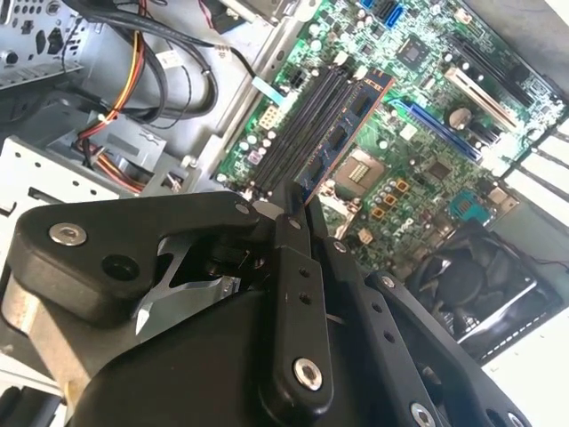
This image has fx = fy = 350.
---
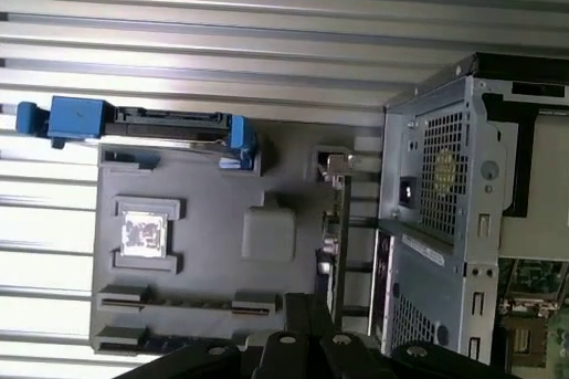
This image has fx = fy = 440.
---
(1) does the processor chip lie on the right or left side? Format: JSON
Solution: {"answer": "left"}
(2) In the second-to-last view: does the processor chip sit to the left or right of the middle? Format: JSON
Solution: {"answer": "right"}
